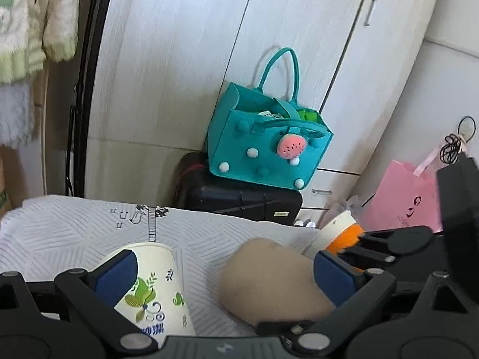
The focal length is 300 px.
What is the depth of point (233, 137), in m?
0.694
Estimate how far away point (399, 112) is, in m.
1.008
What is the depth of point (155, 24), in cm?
66.1
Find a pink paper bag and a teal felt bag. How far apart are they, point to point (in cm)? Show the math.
Pink paper bag: pixel (405, 200), depth ~ 85.2 cm
Teal felt bag: pixel (278, 151), depth ~ 70.3 cm
Difference in the image plane ~ 47.7 cm
Depth difference = 85.2 - 70.3 = 14.9 cm
Distance = sqrt(difference in the image plane**2 + depth difference**2) = sqrt(47.7**2 + 14.9**2) = 50.0 cm
